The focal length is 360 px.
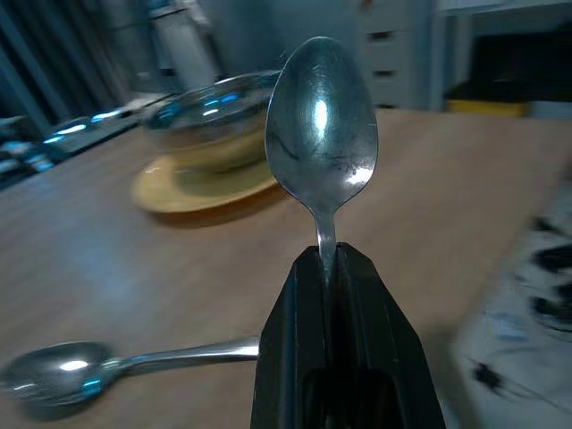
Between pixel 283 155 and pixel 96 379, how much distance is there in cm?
14.8

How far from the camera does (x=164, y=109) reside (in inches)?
15.39

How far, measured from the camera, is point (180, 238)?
0.948 feet

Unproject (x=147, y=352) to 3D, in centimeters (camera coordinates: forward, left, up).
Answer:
(19.3, 7.4, -7.5)

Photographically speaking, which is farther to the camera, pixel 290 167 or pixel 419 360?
pixel 290 167

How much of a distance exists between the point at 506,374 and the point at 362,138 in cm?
10.1

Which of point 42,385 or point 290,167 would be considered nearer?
point 290,167

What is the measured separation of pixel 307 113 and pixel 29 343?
222 millimetres

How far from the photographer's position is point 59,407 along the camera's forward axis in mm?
174

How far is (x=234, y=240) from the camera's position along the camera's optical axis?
26.6cm

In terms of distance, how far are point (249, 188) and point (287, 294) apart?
230mm

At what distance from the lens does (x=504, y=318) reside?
0.15m

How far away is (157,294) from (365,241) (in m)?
0.14

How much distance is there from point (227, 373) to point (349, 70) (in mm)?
141

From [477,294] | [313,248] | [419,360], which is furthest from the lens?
[477,294]

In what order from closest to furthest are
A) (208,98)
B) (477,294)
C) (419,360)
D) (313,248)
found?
(419,360) → (313,248) → (477,294) → (208,98)

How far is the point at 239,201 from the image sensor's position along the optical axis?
12.22 inches

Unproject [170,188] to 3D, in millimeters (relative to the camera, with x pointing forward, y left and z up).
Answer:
(352, 113, 22)

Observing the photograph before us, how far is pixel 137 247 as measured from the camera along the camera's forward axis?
295mm

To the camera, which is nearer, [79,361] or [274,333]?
[274,333]

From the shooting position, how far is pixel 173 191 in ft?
1.13

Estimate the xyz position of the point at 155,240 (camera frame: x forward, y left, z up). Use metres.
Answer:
(0.296, 0.107, -0.025)

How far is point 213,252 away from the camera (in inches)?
10.28
